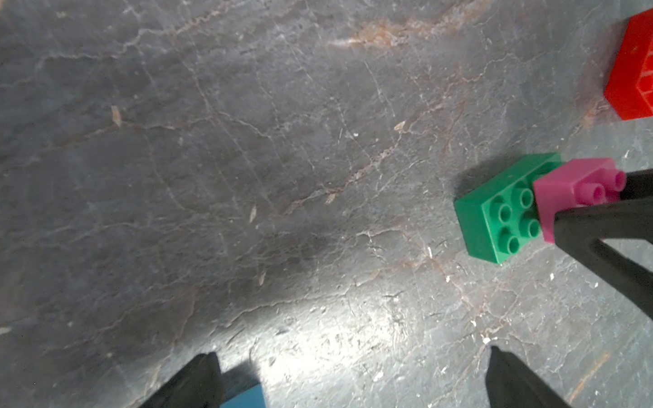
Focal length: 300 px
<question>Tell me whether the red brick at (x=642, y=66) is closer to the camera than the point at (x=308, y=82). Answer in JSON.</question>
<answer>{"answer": false}</answer>
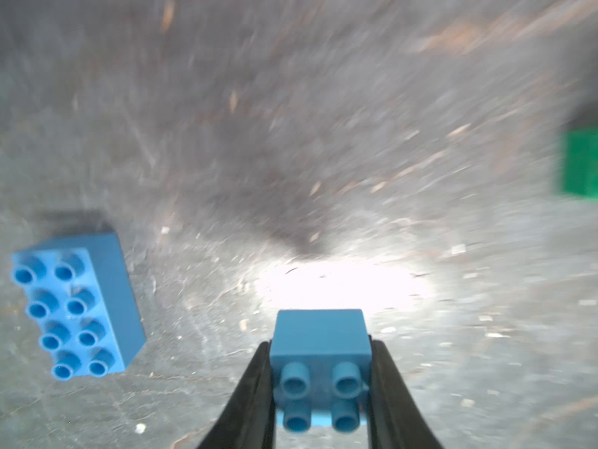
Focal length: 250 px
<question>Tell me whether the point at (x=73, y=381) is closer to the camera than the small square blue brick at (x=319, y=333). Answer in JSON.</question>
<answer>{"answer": false}</answer>
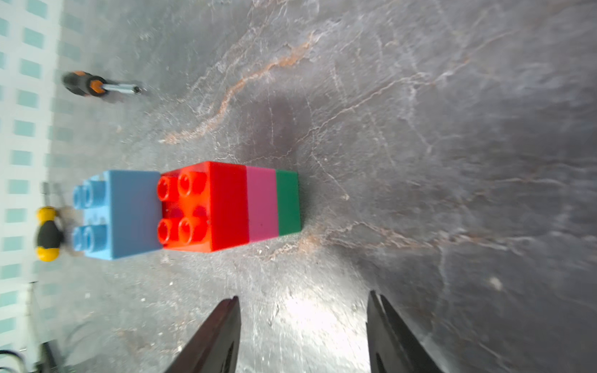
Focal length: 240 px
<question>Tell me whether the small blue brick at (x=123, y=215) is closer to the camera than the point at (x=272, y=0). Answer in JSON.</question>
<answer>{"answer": true}</answer>
